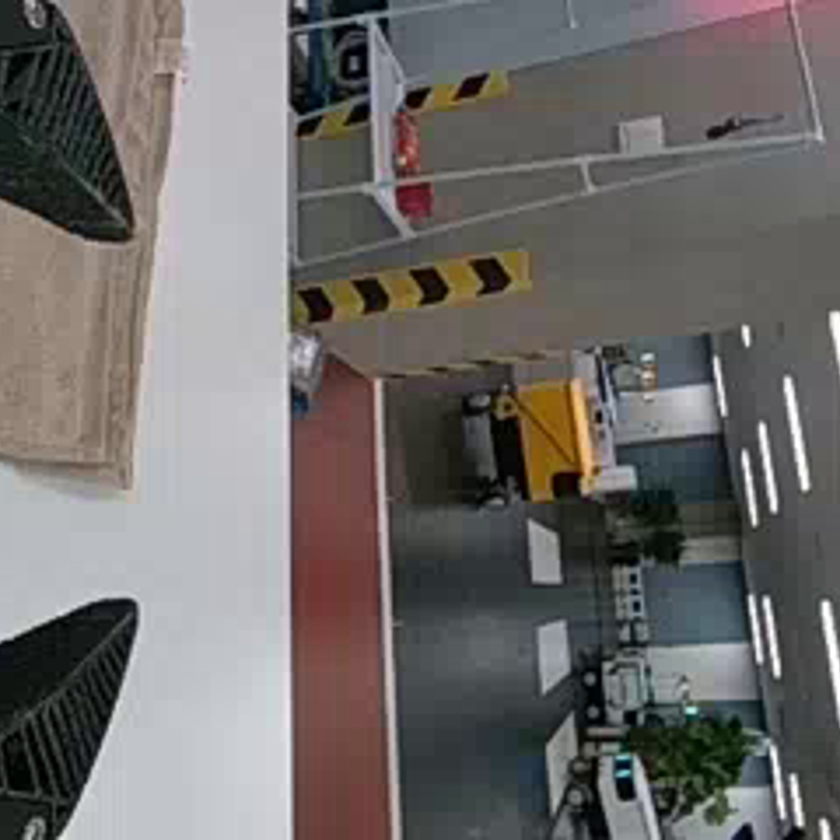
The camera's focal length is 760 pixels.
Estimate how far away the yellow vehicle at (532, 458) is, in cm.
478.5
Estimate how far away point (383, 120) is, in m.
2.13
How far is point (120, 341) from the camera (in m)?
0.40
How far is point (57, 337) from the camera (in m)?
0.36
